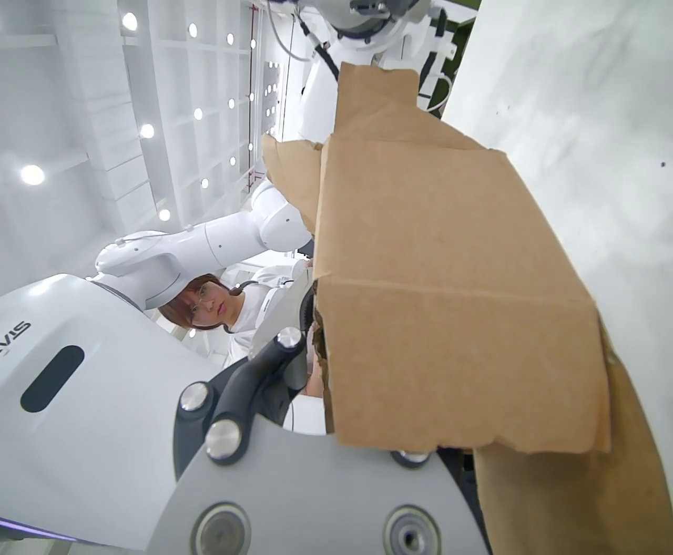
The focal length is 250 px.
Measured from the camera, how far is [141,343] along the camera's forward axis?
0.296 metres

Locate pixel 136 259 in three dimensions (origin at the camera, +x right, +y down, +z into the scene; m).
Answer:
(-0.321, -0.014, 0.404)

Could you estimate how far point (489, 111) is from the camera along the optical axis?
31.6cm

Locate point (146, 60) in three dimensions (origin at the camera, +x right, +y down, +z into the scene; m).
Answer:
(-2.752, -3.164, 3.463)

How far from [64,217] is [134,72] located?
2435 mm

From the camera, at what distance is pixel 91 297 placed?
0.986ft

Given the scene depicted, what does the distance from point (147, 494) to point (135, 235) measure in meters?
0.397

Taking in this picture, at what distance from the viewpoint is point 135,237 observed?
43.7cm

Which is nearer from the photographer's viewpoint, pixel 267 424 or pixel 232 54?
pixel 267 424

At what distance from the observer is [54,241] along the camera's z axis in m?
3.100

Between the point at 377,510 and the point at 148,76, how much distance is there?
213.13 inches

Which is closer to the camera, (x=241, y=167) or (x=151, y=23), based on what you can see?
(x=151, y=23)

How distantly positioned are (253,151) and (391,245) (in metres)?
7.596

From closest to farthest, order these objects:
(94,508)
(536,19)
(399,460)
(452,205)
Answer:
(399,460), (452,205), (94,508), (536,19)

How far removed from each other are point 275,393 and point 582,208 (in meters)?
0.259

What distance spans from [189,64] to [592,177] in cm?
603.9

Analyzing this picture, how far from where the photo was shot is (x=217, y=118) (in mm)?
5281

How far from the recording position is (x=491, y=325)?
5.5 cm

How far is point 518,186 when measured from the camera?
0.087 m

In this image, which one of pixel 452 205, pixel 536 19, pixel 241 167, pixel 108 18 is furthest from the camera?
pixel 241 167

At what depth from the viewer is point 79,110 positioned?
9.750 feet

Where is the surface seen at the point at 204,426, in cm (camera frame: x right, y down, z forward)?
(-3.3, 4.2, 6.5)

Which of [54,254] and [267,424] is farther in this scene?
[54,254]
